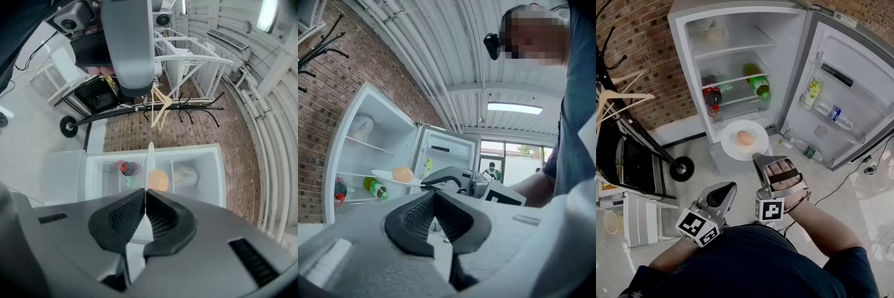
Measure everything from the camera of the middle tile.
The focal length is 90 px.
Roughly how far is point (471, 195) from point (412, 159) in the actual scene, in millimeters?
528

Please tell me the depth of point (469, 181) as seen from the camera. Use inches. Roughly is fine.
6

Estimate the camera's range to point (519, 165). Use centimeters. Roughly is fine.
306

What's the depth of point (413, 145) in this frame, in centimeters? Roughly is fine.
62

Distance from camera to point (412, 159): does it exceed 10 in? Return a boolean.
true

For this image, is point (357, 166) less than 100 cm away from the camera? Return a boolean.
true

